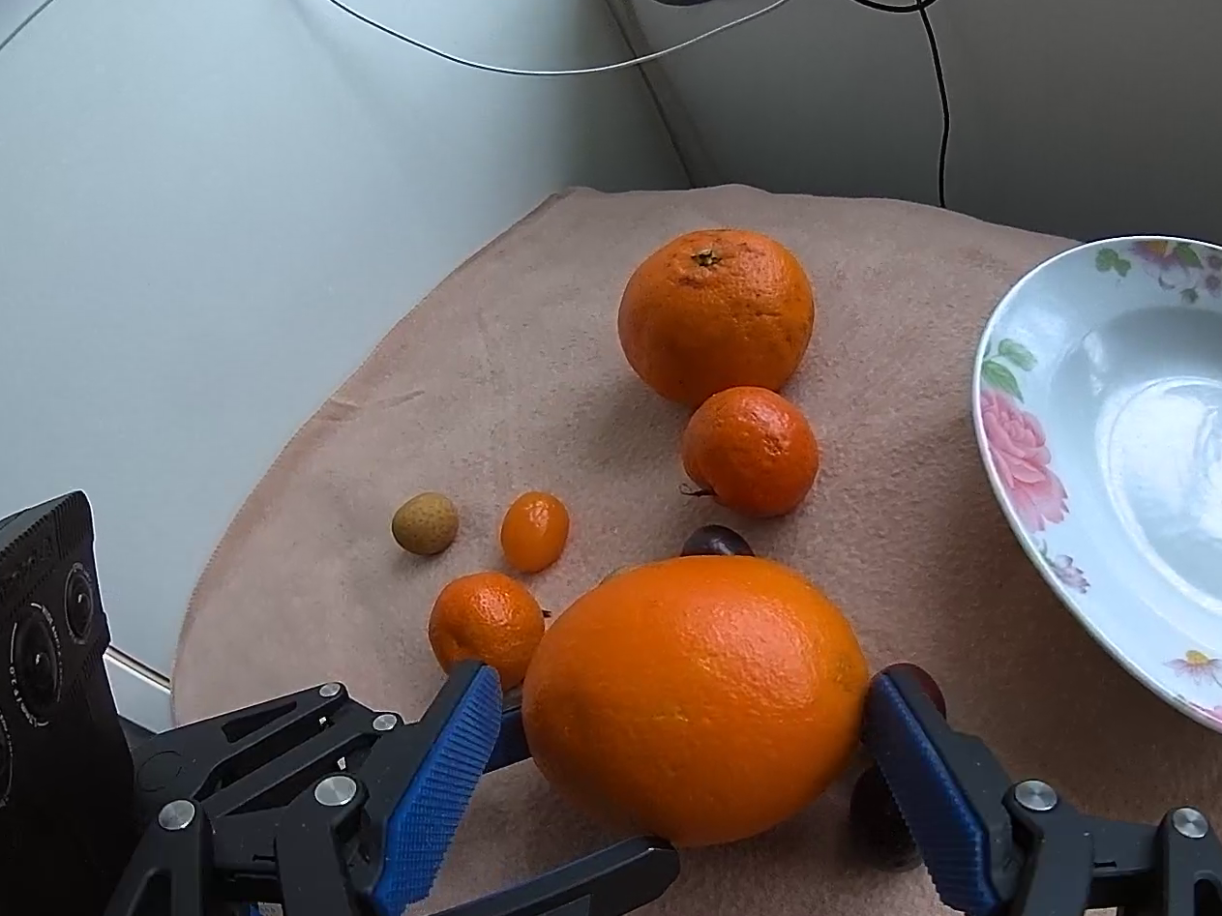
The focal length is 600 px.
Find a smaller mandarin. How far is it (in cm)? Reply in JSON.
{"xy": [536, 528], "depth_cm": 20.1}
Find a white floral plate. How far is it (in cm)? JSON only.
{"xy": [1133, 393], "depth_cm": 14.9}
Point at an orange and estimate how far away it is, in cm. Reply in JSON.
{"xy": [692, 702], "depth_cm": 9.9}
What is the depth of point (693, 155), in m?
0.480
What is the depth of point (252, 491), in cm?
32.0
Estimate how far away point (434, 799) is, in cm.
8.0
